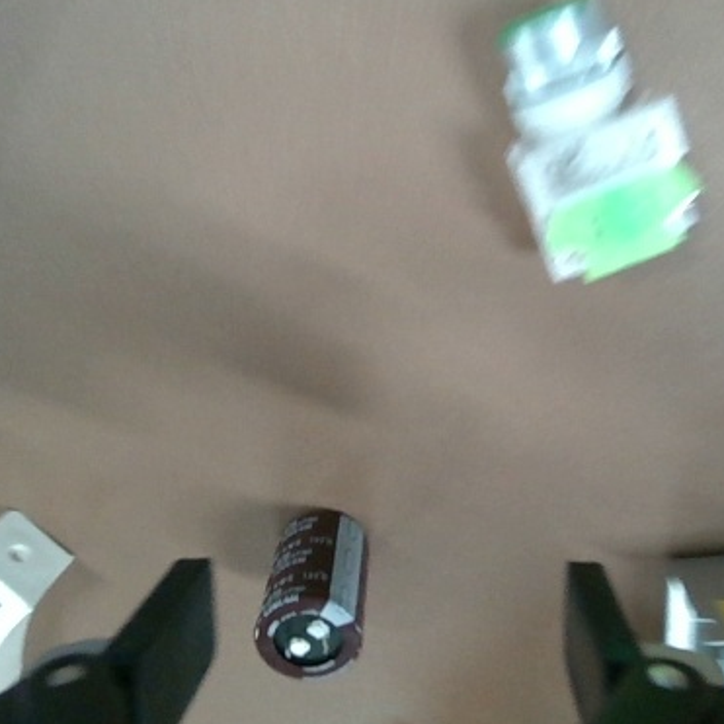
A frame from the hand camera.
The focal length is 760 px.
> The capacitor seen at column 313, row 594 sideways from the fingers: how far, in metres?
left 0.023 metres
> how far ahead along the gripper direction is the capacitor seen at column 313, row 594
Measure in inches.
1.5 inches
